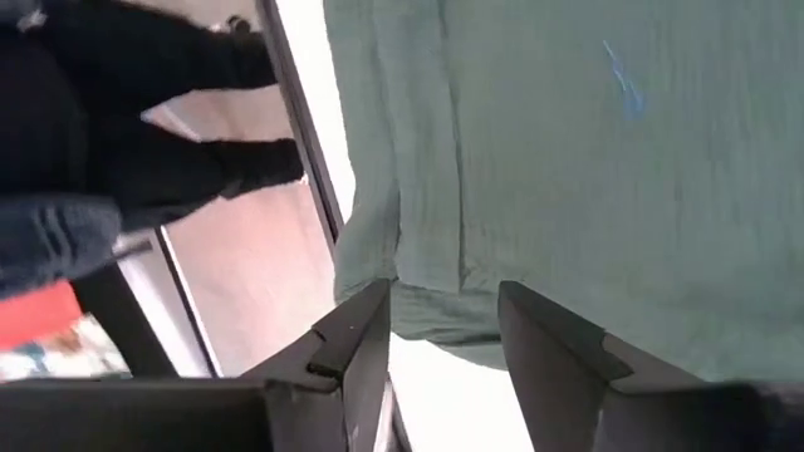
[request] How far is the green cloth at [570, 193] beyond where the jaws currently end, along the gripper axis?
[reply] Still 4.6 inches.
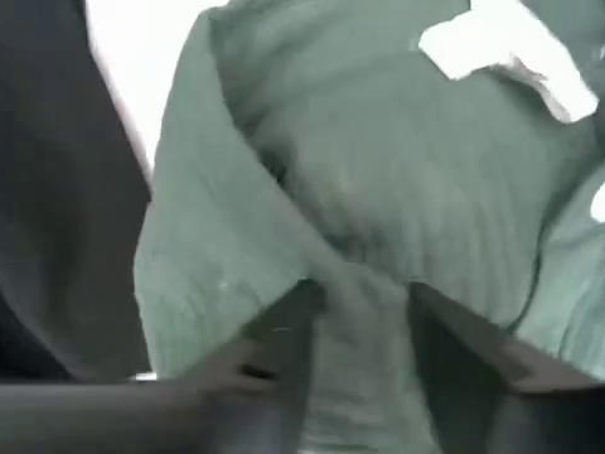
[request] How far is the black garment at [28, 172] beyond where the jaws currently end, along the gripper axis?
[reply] Still 3.7 inches.
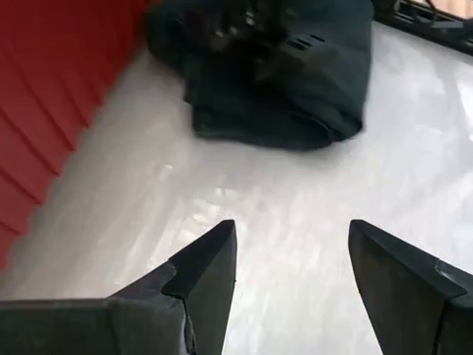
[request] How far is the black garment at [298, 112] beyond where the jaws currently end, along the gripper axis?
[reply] Still 12.2 inches.
